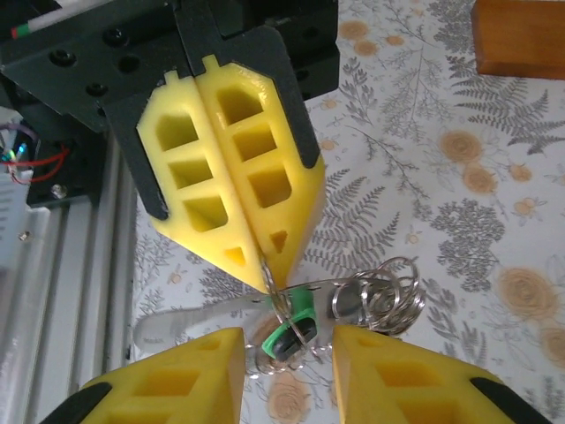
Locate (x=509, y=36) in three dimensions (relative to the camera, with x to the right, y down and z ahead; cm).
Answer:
(25.5, -19.9, 38.7)

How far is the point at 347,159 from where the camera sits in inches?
13.34

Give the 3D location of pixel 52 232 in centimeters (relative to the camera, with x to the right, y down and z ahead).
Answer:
(-21.9, 2.0, 32.1)

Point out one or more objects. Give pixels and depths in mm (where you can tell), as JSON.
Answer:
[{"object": "thin wire keyring", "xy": [280, 305]}, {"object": "silver key blade", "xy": [181, 325], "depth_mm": 269}]

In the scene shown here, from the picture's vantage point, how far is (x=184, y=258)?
0.981 ft

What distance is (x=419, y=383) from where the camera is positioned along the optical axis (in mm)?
70

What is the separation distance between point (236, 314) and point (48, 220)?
210 mm

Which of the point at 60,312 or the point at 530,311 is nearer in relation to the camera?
the point at 530,311

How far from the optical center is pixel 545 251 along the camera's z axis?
27.9 cm

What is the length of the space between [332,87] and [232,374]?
0.395ft

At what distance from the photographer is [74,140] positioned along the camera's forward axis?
355 mm

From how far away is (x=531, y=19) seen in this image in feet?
1.31

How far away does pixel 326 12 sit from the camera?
0.391 feet

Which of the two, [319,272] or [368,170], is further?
[368,170]

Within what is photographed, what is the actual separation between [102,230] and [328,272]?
21.2 centimetres

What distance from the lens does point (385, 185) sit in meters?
0.32

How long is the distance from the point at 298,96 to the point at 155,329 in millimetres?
241

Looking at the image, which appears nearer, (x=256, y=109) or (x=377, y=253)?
(x=256, y=109)
